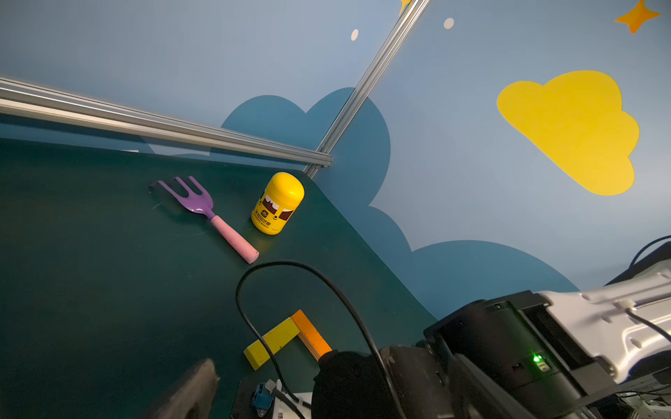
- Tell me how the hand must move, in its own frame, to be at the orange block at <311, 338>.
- Go 32 mm left, 229 mm down and 192 mm forward.
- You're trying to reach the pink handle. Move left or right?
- From what I can see, left.
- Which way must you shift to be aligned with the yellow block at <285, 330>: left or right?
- The yellow block at <285, 330>? left.
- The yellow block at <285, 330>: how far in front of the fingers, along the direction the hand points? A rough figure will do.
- Close to 183 mm.
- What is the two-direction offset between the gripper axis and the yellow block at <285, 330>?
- Go 69 mm left and 204 mm down.
